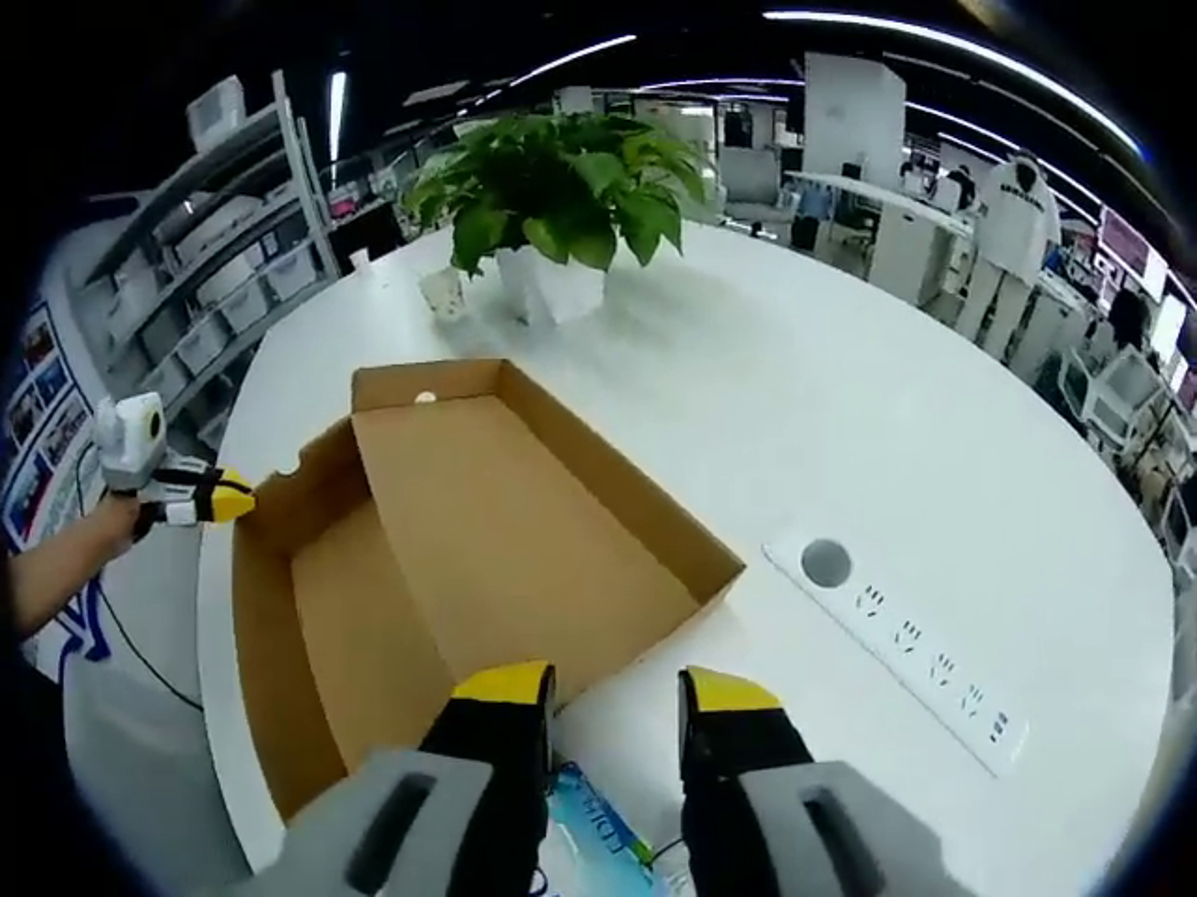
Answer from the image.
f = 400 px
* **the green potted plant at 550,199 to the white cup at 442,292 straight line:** 27.2cm
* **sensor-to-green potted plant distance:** 33.8cm
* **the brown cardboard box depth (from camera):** 22.8cm
